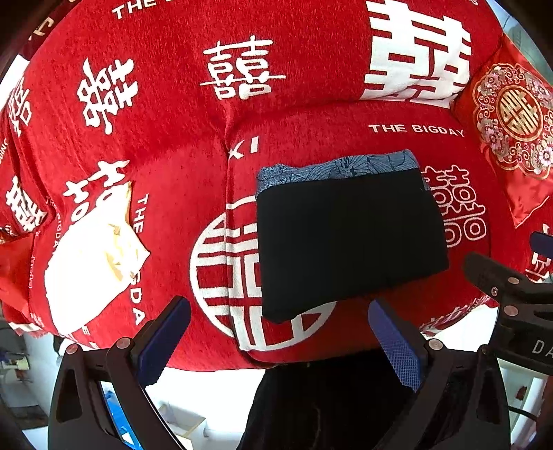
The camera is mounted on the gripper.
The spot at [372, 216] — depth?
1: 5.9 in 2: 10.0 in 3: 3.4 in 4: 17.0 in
2
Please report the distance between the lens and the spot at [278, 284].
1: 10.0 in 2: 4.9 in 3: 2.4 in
1
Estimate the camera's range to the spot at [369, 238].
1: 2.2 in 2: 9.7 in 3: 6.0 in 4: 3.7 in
2
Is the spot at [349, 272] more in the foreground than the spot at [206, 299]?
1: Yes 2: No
1
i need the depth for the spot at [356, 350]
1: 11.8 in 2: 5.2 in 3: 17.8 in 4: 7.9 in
1
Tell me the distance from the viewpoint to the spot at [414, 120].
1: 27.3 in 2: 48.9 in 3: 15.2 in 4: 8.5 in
3
